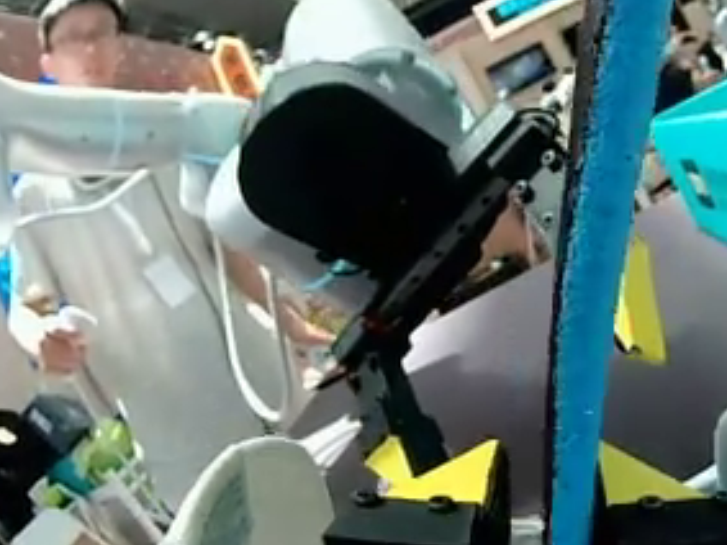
Input: Compute the depth of the spot at x=286, y=191 in camera coordinates. Roughly is fine.
Output: about 0.21 meters
Input: Compute the depth of the spot at x=196, y=291 in camera coordinates. Roughly is fine.
Output: about 1.03 meters
Input: Compute the depth of the spot at x=499, y=32 in camera coordinates. Roughly is fine.
Output: about 6.55 meters
